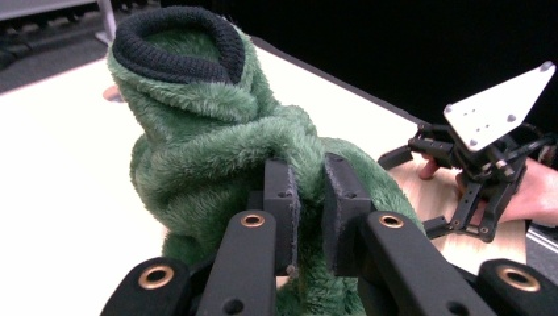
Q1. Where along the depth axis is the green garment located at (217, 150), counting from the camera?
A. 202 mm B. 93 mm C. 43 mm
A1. B.

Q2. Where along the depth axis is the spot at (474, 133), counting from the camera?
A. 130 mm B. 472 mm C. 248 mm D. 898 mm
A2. C.

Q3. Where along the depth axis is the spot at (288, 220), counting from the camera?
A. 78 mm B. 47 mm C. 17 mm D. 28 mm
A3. A.

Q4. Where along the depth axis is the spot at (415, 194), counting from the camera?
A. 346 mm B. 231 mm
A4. A.

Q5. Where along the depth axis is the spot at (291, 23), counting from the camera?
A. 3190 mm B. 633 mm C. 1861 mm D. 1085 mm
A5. D.

